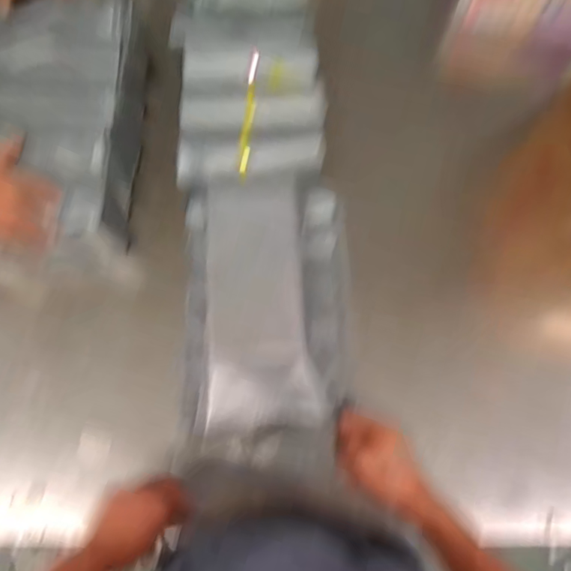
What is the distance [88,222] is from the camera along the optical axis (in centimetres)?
68.1

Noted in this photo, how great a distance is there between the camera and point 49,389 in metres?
0.74

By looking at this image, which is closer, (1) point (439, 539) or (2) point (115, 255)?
(1) point (439, 539)

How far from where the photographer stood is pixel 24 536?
2.174 feet

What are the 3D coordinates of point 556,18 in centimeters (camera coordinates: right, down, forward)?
(50.7, -50.0, 91.2)

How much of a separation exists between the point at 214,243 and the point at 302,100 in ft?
1.05

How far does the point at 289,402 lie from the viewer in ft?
2.16

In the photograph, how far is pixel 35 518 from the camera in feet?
2.21

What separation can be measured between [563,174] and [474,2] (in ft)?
1.29

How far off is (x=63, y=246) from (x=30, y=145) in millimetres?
159

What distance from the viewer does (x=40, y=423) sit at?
2.382 ft

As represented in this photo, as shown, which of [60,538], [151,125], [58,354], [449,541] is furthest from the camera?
[151,125]

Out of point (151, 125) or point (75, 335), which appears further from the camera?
point (151, 125)

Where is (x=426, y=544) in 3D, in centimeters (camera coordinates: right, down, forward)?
(14.6, 26.9, 50.6)

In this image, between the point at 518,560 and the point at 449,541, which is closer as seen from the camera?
the point at 449,541

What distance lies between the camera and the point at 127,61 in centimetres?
78.7

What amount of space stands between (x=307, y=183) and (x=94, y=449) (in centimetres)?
52.2

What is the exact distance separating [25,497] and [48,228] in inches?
14.97

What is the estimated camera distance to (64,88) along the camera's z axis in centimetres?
71.7

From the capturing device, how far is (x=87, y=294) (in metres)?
0.77

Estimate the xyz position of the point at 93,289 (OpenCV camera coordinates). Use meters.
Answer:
(-0.306, 0.007, 0.776)

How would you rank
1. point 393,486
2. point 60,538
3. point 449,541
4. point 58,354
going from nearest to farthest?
point 449,541 → point 393,486 → point 60,538 → point 58,354

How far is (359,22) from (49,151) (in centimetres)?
101.0
